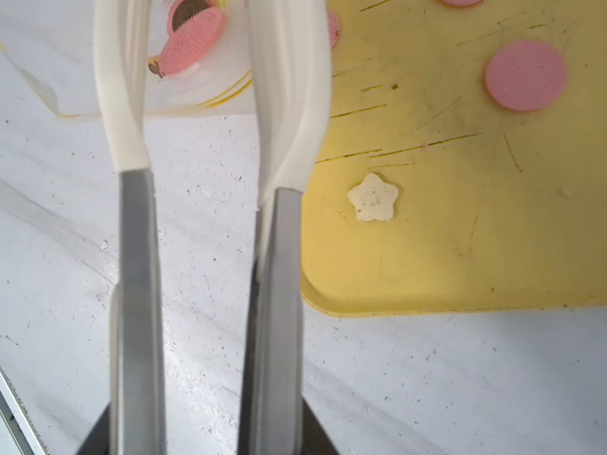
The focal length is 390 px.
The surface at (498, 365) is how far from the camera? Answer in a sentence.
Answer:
The surface at (498, 365) has a depth from the camera of 27.7cm.
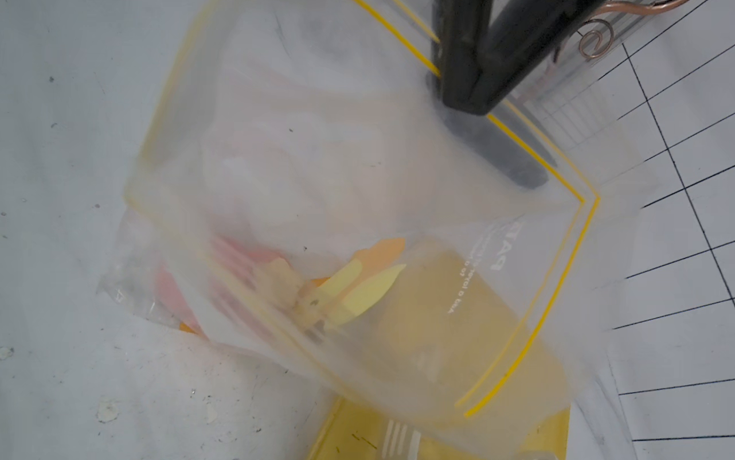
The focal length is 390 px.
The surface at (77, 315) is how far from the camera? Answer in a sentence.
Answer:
The surface at (77, 315) has a depth from the camera of 19.3cm.
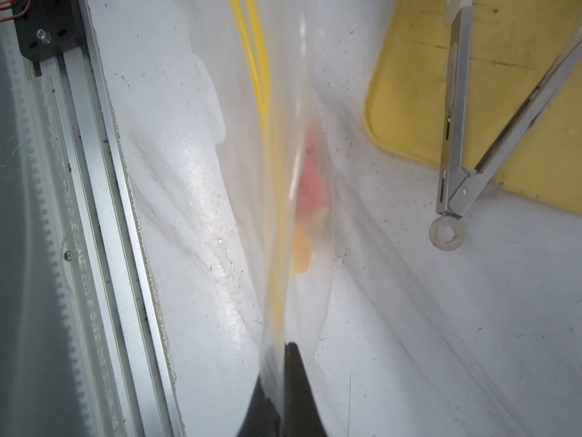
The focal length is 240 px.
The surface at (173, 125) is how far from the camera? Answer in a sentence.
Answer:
The surface at (173, 125) has a depth from the camera of 24.1cm.
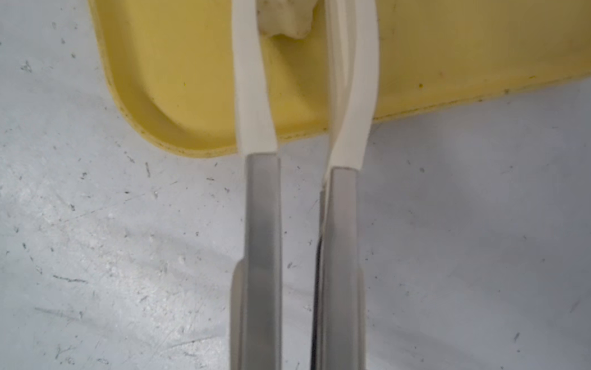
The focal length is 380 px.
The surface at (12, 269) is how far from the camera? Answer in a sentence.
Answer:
The surface at (12, 269) has a depth from the camera of 15.4cm.
